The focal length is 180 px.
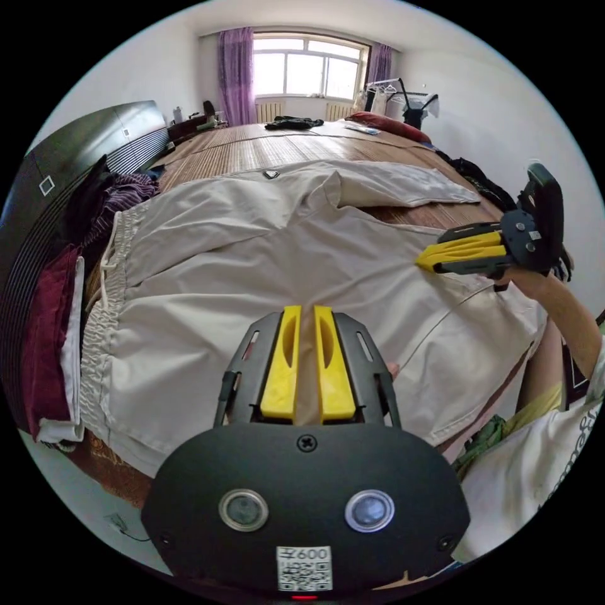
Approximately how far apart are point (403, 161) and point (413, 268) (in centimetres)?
71.3

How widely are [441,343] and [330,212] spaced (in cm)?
24.4

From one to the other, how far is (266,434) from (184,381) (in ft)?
0.459

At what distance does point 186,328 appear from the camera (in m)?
0.158

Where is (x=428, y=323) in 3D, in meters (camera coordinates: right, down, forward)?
(0.157, 0.019, 0.196)

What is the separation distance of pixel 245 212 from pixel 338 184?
161 millimetres

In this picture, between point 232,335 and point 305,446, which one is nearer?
point 305,446

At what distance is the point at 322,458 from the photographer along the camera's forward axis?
42 millimetres

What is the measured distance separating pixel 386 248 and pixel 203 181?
1.249ft

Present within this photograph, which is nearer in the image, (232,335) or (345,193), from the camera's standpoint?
(232,335)

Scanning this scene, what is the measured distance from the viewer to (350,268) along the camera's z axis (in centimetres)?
22.2

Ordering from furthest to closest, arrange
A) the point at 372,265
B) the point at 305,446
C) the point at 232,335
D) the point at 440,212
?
the point at 440,212, the point at 372,265, the point at 232,335, the point at 305,446

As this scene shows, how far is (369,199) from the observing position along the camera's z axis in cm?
28.8

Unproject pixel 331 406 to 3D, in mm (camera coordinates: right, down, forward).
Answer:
(10, 39, 64)

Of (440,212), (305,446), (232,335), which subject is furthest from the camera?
(440,212)

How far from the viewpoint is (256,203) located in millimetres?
259

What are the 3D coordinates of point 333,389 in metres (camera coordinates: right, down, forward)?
(0.011, 0.035, 0.071)

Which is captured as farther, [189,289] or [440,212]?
[440,212]

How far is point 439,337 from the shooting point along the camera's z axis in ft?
0.616

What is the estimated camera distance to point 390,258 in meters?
0.237

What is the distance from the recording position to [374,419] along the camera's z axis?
2.28 inches

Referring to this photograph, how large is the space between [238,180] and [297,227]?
0.206m

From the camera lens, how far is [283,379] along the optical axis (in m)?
0.074
